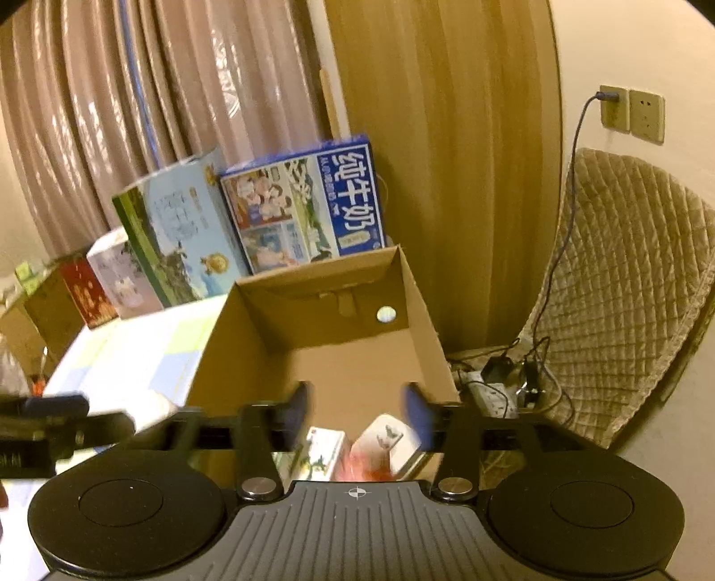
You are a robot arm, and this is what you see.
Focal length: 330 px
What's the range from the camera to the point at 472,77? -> approximately 53.5 cm
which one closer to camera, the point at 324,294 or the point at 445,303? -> the point at 324,294
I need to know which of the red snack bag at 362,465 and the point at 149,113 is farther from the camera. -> the point at 149,113
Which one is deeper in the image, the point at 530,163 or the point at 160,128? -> the point at 160,128
